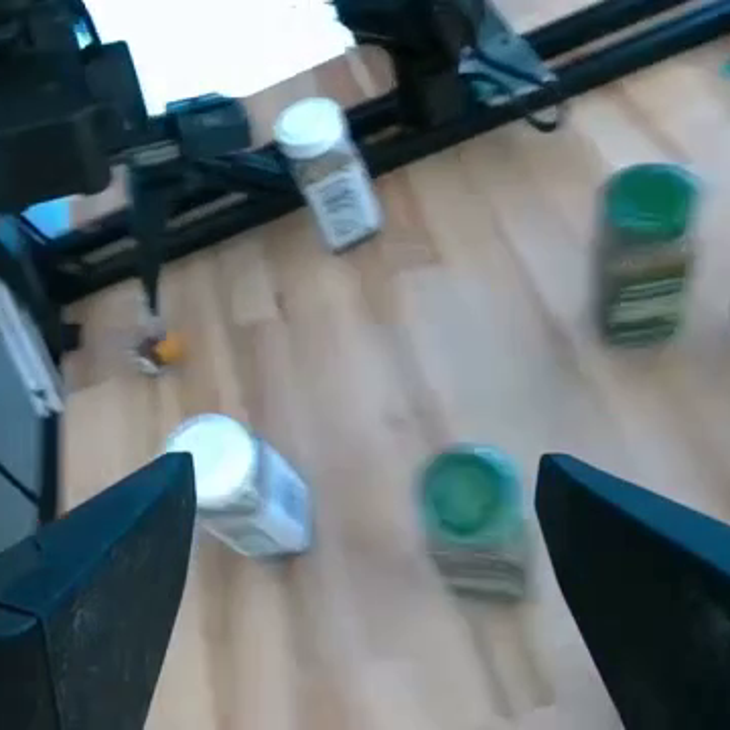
[request] If the green-labelled jar at <649, 191> were nudged slightly to the left from the camera's view, would the green-labelled jar at <649, 191> and the white-capped jar at <311, 130> end up further apart or closer together?
[reply] closer together
[request] If the white-capped jar at <311, 130> should be pushed toward the green-labelled jar at <649, 191>, do the fingers go on its left or right side in the camera image?
[reply] left
